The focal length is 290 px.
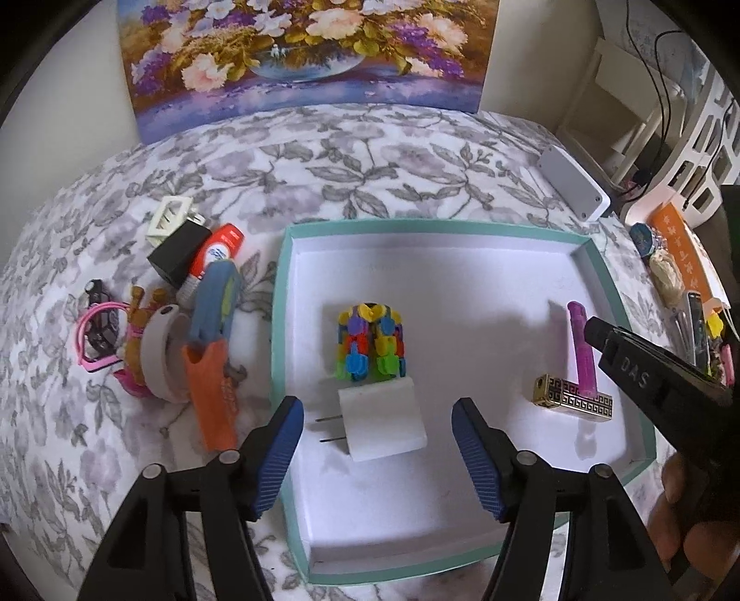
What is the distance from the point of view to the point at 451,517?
0.474ft

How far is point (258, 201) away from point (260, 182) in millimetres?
33

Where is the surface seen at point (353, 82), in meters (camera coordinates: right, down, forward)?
(-0.032, -0.361, 0.305)

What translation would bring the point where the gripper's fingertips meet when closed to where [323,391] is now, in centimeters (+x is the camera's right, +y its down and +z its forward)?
(-3.2, 0.6, 4.1)

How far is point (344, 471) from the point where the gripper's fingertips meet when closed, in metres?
0.060

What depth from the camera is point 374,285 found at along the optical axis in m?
0.205

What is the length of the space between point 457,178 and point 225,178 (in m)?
0.253

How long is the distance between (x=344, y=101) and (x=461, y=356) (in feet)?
1.325

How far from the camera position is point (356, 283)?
8.04 inches

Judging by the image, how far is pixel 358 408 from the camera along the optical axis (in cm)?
14.2

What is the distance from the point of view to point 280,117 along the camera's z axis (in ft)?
1.014

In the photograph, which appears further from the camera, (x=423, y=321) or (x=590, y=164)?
(x=590, y=164)

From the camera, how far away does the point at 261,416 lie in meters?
0.164

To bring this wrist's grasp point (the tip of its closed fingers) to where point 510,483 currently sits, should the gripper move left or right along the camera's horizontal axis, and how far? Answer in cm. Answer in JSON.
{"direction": "right", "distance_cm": 3.9}

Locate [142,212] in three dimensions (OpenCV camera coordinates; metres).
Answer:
(-0.263, -0.128, 0.223)

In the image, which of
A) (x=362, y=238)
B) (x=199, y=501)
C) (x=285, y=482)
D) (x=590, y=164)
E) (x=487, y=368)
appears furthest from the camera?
(x=590, y=164)

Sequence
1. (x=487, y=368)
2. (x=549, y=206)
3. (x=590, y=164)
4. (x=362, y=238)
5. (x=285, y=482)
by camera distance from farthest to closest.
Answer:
(x=590, y=164)
(x=549, y=206)
(x=362, y=238)
(x=487, y=368)
(x=285, y=482)

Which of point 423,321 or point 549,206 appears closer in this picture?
point 423,321

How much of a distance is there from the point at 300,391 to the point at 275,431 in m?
0.082

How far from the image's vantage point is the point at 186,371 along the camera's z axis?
13.4 cm

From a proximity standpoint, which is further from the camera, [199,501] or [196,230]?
[196,230]

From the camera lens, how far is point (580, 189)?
0.844 feet

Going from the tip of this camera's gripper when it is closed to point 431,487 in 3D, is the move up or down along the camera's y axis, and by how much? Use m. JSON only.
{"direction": "down", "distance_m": 0.065}

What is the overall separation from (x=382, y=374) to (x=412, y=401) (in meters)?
0.026

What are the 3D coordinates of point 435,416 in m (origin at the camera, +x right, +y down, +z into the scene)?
(0.039, 0.057, 0.170)

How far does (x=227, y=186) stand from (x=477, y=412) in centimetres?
29.8

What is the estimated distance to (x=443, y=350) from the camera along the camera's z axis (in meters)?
0.189
